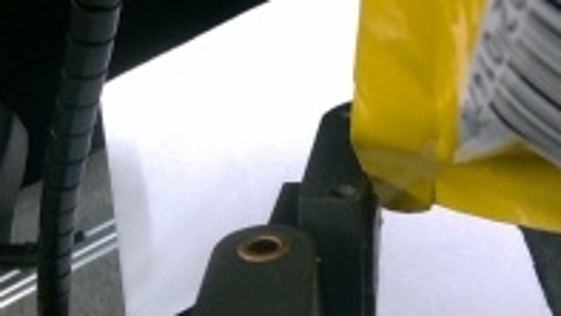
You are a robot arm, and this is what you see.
Say the depth of the surface at (448, 214). Answer: 24.8 cm
Say the depth of the surface at (462, 260). Answer: 23.2 cm
Say the depth of the surface at (126, 169). Answer: 35.3 cm
Say the depth of the surface at (374, 35). Answer: 7.1 cm
Say the depth of the surface at (106, 260). Answer: 128.6 cm
Say the depth of the surface at (442, 7). Answer: 6.2 cm
From this vantage point, how far off is the surface at (140, 183)? Answer: 34.1 cm
